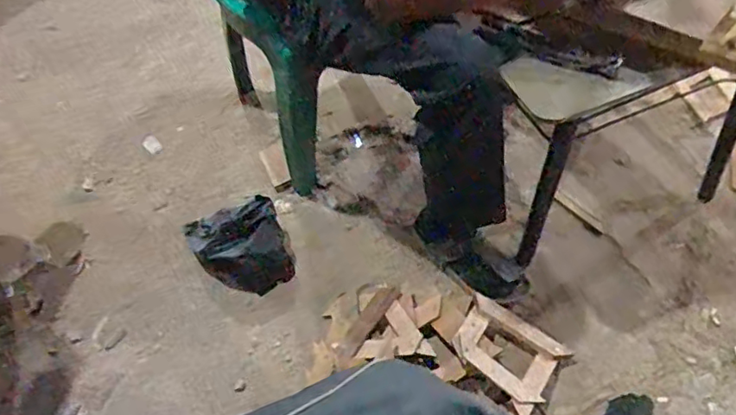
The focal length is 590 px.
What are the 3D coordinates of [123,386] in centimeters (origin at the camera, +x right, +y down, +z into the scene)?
(-44.4, 32.4, 105.7)

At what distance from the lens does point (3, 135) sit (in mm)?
1410

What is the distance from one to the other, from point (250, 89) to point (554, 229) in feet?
2.58

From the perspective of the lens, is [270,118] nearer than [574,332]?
No

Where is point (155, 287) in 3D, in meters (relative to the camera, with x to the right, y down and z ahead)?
(-0.427, 0.161, 1.171)

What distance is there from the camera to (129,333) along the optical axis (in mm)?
1120

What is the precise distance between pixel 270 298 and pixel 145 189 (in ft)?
1.46

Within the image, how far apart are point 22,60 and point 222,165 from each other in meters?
0.70

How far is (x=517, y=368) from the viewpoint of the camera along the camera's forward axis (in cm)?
100.1

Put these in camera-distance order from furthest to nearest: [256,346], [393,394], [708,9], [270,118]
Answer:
[270,118], [256,346], [708,9], [393,394]

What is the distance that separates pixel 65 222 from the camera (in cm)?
126.1

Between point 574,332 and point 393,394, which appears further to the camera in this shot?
point 574,332

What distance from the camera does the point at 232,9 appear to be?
3.418 feet

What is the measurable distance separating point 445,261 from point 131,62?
102.7 cm

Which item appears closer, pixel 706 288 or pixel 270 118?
pixel 706 288

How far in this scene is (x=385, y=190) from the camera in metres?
1.27

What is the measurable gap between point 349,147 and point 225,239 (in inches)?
14.27

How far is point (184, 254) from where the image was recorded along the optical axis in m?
1.20

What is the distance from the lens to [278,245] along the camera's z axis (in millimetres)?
1164

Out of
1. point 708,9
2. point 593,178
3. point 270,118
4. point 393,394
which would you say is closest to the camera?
point 393,394

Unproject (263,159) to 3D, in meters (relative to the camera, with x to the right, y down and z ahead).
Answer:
(-0.246, -0.113, 1.381)

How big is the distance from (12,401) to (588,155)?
4.030ft

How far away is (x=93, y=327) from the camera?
1126mm
